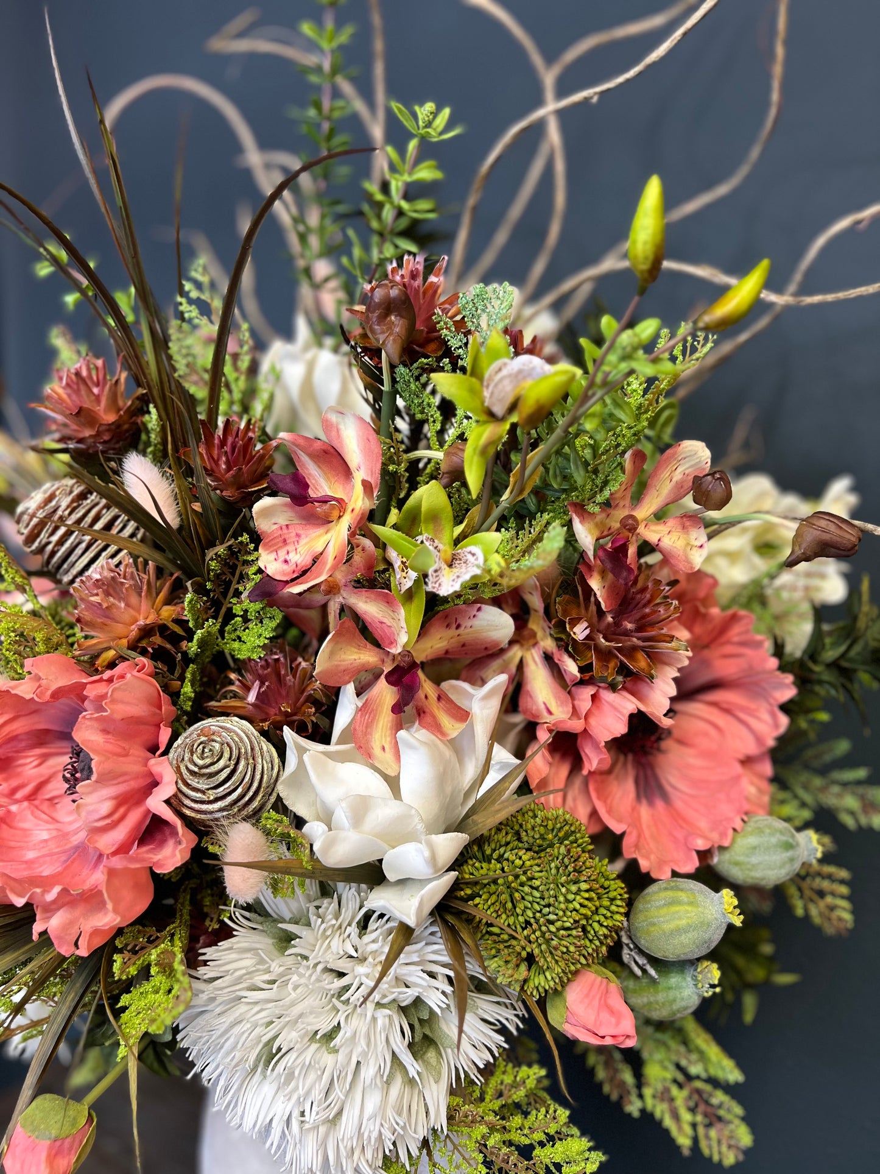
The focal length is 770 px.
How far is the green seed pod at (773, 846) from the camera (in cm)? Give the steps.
Edges: (716, 852), (822, 852)
True size ≈ 6.7 cm
Apparent size = 822 - 716 = 106 px
Depth = focal length · true size / apparent size = 770 · 6.7 / 106 = 48.7 cm
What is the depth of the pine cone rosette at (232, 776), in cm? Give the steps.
Edges: (217, 717), (217, 835)
True size ≈ 6.2 cm
Apparent size = 835 - 717 = 118 px
Depth = focal length · true size / apparent size = 770 · 6.2 / 118 = 40.5 cm
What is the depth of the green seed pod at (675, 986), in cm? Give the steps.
Edges: (621, 987), (719, 988)
True size ≈ 6.0 cm
Apparent size = √((719 - 621)² + (988 - 987)²) = 98 px
Depth = focal length · true size / apparent size = 770 · 6.0 / 98 = 47.1 cm
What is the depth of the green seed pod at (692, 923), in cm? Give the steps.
Edges: (628, 918), (742, 918)
True size ≈ 6.6 cm
Apparent size = 742 - 628 = 114 px
Depth = focal length · true size / apparent size = 770 · 6.6 / 114 = 44.6 cm
